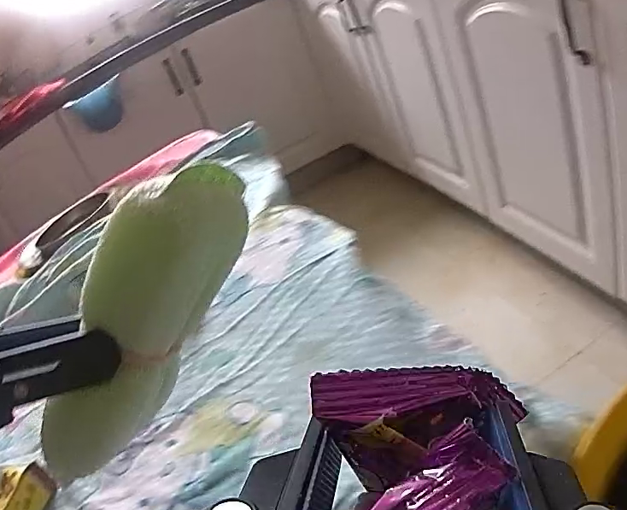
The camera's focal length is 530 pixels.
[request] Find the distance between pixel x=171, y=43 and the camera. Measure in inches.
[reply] It's roughly 60.3 in from the lens.
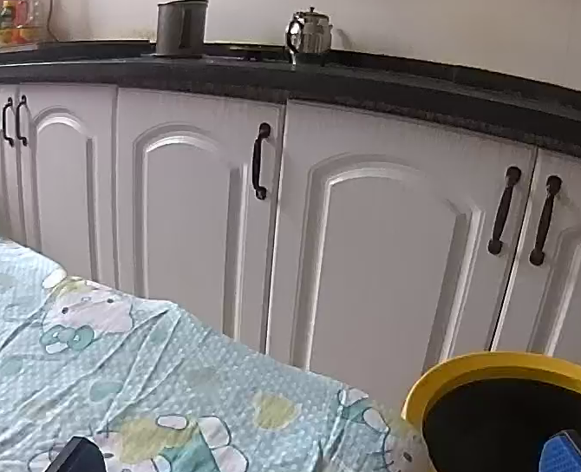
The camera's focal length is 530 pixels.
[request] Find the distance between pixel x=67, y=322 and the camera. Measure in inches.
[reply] It's roughly 15.5 in from the lens.
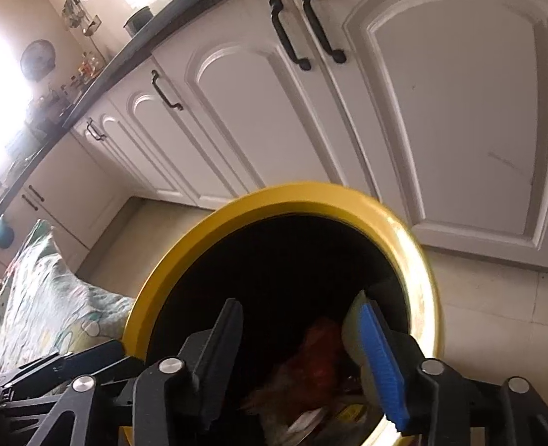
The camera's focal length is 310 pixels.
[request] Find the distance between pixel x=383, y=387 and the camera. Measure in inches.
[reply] It's roughly 3.2 in from the lens.
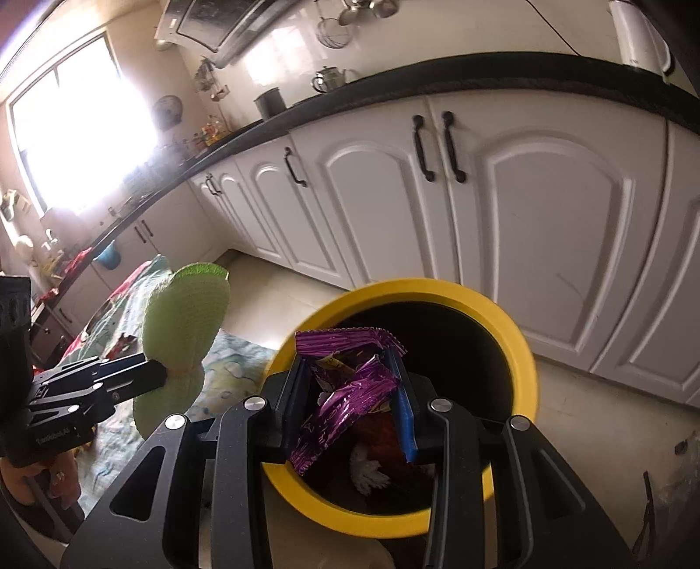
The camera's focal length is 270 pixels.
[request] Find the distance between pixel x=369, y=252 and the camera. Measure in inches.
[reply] It's roughly 29.7 in from the lens.
